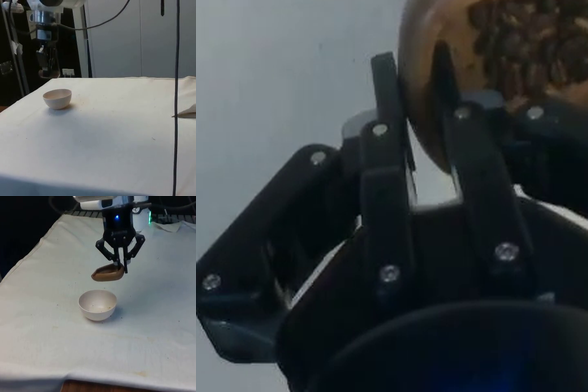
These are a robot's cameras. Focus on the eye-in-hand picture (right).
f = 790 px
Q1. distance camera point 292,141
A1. 0.459 m

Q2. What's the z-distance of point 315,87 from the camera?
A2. 0.438 m

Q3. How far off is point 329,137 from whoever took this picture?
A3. 0.455 m

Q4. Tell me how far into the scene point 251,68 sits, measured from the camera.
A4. 0.434 m

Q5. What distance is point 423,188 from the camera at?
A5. 0.468 m

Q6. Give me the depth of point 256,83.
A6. 0.439 m

